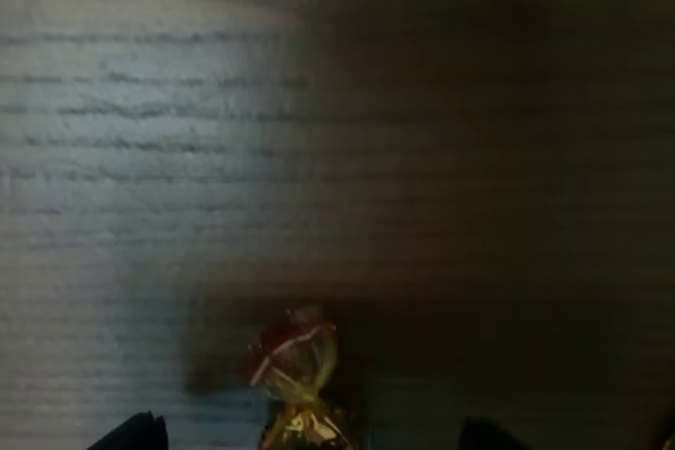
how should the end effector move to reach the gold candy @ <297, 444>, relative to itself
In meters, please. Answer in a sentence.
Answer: The three-part move needed to put the fingertips on the gold candy @ <297, 444> is 0.004 meters to the left, 0.004 meters down and 0.003 meters back.
